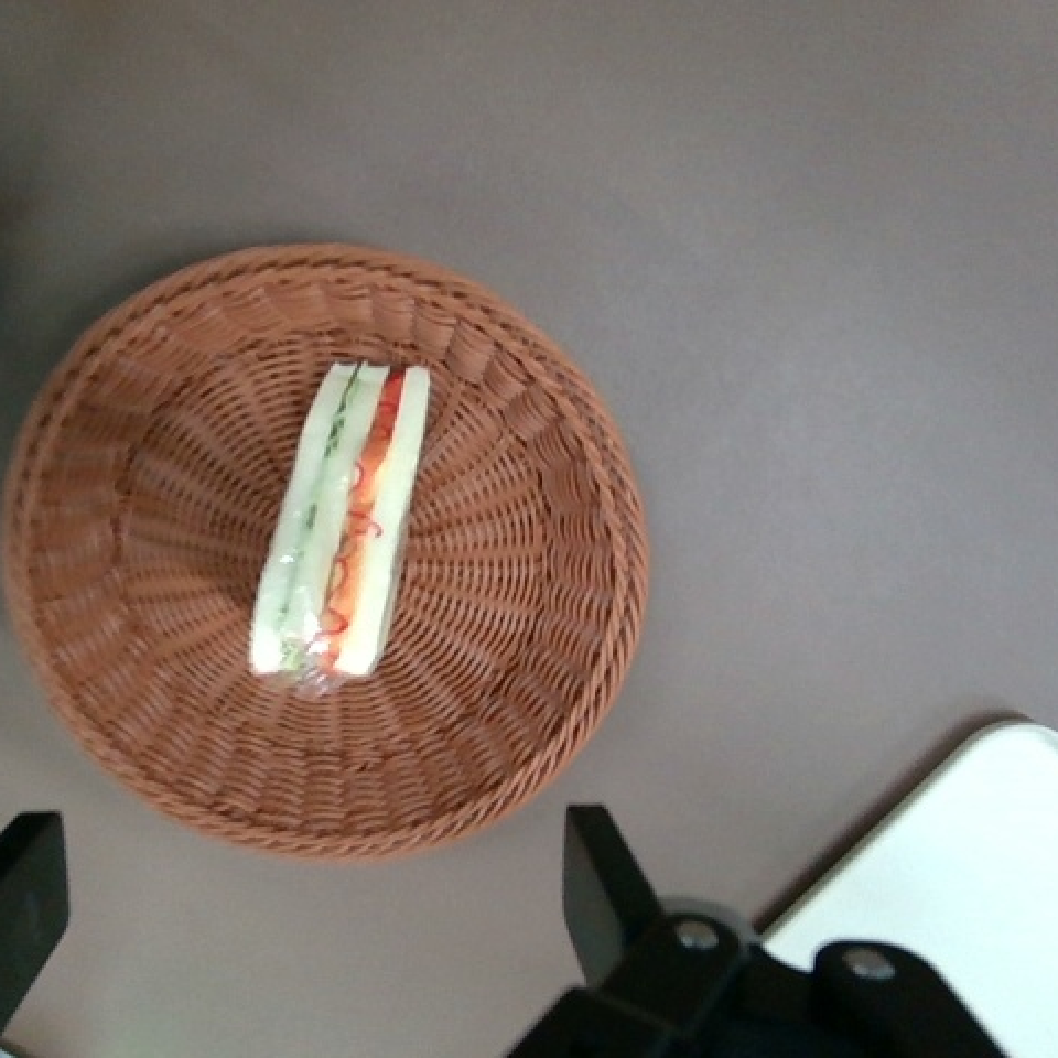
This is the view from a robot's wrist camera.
<question>Which way must the camera pan, left or right, for the sandwich to leave the frame without ever passing the middle?
(a) left
(b) right</question>
<answer>b</answer>
<question>Counting pixel columns from the left edge, does the round reddish-brown basket seen at (133,728) come after the middle column?
(a) yes
(b) no</question>
<answer>b</answer>
